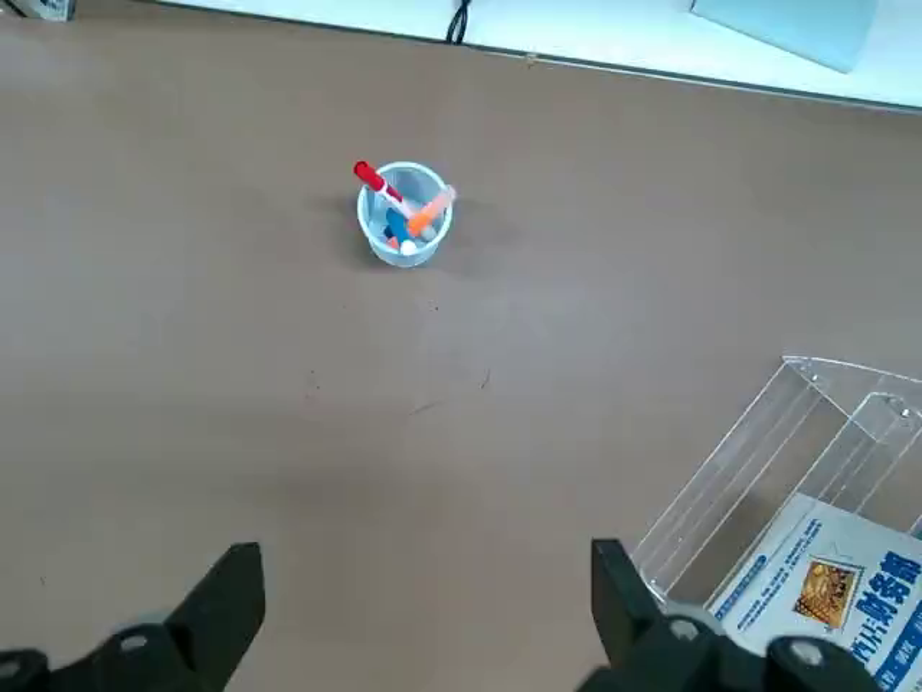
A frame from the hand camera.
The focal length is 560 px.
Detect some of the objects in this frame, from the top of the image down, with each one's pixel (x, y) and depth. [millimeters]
red marker: [363, 170], 506 mm
light blue cup: [418, 183], 559 mm
orange marker: [431, 211], 542 mm
blue marker: [396, 222], 569 mm
clear acrylic organizer: [839, 434], 668 mm

